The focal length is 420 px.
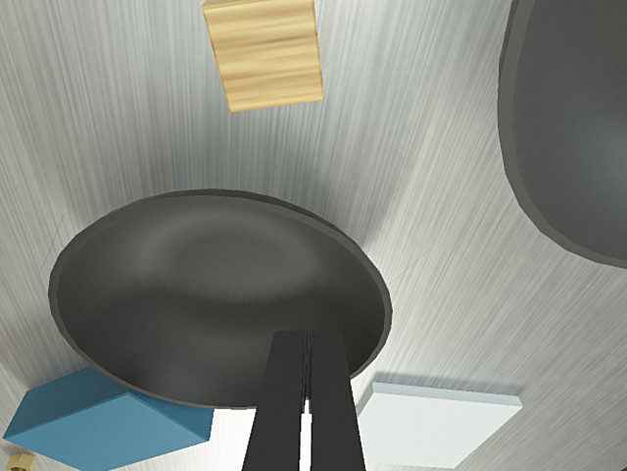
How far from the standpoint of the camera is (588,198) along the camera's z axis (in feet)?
0.441

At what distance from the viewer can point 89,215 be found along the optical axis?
0.550 feet

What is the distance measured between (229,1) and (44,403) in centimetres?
23.8

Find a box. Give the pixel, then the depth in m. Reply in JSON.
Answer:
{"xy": [103, 423], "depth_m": 0.221}

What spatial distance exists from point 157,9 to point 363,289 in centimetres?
12.2

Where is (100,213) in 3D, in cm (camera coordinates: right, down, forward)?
(-8.5, -0.9, 16.7)

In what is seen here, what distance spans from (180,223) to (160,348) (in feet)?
0.242

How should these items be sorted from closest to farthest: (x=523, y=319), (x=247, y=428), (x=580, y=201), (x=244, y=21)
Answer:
(x=244, y=21)
(x=580, y=201)
(x=523, y=319)
(x=247, y=428)

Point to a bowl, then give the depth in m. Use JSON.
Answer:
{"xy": [212, 293], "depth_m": 0.194}

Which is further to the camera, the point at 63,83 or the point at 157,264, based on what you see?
the point at 157,264

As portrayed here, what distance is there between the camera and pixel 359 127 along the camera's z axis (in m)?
0.146

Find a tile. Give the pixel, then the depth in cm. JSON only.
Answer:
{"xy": [428, 423], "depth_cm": 28.0}

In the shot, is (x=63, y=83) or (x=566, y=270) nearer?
(x=63, y=83)

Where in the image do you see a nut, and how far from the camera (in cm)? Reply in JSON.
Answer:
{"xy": [21, 462], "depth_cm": 30.3}

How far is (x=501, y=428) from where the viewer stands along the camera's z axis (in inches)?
11.99

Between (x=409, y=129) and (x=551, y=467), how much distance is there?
0.357m

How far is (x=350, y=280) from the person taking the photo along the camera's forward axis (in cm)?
17.8

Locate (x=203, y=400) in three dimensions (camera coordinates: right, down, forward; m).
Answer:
(-0.055, 0.082, 0.207)

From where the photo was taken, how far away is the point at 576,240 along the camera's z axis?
0.402 feet

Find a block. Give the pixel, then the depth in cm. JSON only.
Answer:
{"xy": [265, 51], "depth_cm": 10.4}

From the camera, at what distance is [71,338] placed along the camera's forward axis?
16.8cm

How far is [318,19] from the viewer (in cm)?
12.3
